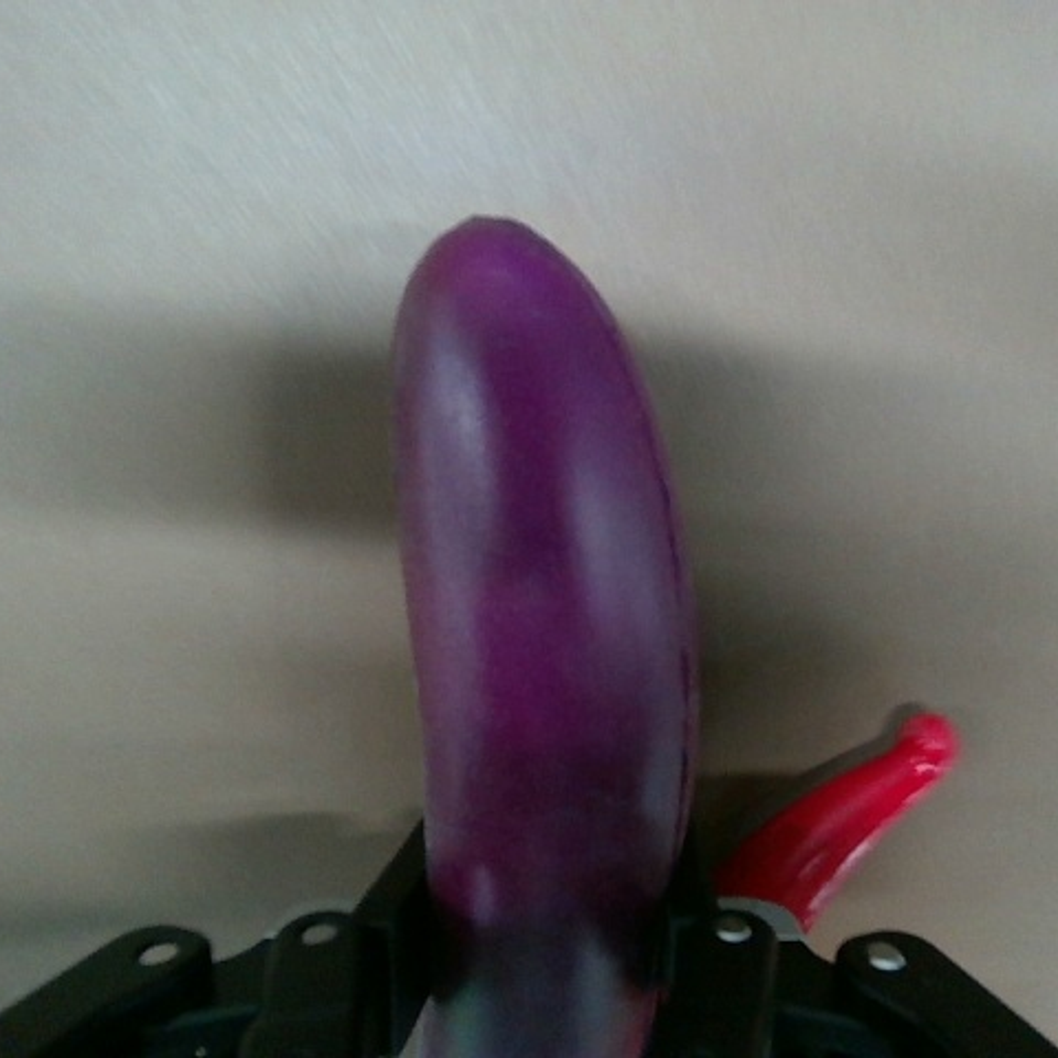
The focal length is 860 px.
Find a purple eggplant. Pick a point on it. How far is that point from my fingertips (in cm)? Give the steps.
Where the fingertips would meet: at (552, 861), depth ~ 16.4 cm
Purple eggplant: at (547, 594), depth ~ 10.1 cm
Ahead = object depth - fingertip depth = 10.1 - 16.4 = -6.3 cm
Right of the fingertips ~ 0.3 cm
Down from the fingertips ~ -5.6 cm
Total distance = sqrt(ahead**2 + right**2 + down**2) = sqrt((-6.3)**2 + 0.3**2 + (-5.6)**2) = 8.4 cm
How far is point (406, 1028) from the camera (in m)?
0.122
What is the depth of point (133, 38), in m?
0.110
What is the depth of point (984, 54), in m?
0.130
